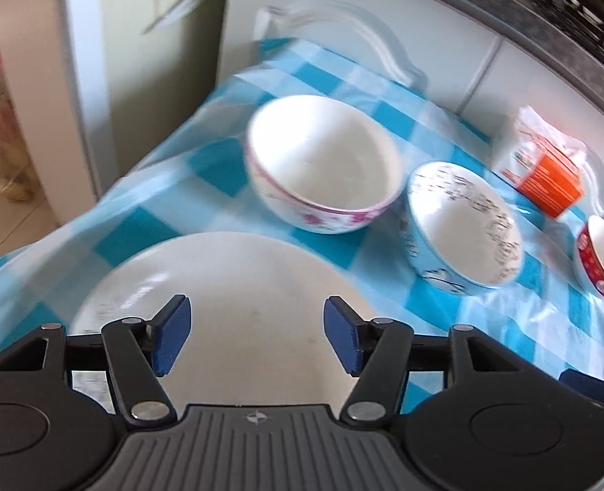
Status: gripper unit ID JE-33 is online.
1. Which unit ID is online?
The unit ID is JE-33.
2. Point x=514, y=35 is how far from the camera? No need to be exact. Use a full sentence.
Point x=514, y=35 has a depth from the camera of 37cm.
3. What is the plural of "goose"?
Geese.
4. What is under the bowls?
A blue and white checked cloth.
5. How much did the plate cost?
Can't tell from the photo.
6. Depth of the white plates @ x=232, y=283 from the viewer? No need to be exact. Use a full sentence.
The distance between the lens and the white plates @ x=232, y=283 is 25cm.
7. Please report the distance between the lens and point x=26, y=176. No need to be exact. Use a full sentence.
The range from the camera to point x=26, y=176 is 88cm.
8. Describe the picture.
A black gripper with blue finger pads reaches over a table set with pale dishes and an orange-and-white packet.
